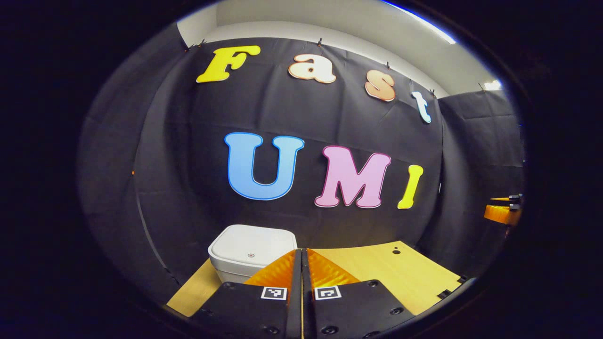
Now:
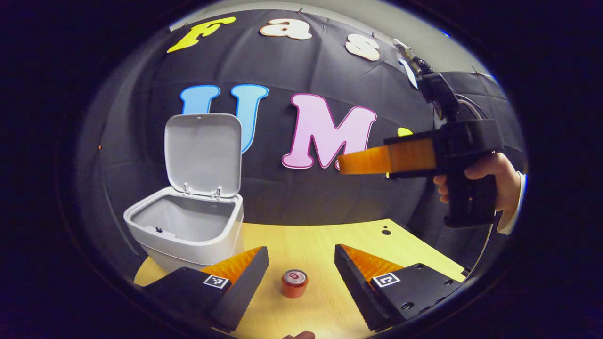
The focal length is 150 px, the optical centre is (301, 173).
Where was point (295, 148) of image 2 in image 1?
[325, 191]
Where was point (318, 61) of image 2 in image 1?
[343, 110]
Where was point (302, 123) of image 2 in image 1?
[331, 171]
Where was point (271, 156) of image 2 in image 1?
[305, 196]
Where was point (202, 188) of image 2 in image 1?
[261, 227]
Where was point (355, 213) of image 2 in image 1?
[371, 238]
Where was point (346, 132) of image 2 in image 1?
[366, 177]
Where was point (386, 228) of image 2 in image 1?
[396, 248]
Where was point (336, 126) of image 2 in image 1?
[358, 172]
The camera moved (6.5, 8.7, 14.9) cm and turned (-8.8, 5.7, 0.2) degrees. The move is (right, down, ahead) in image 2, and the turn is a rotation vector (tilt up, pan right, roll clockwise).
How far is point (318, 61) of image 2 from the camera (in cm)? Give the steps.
In image 1: (343, 110)
Lens distortion: too large to triangulate
Depth by eye ≈ 43.5 cm
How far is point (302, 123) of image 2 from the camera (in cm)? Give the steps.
In image 1: (331, 171)
Lens distortion: too large to triangulate
Depth by eye ≈ 51.5 cm
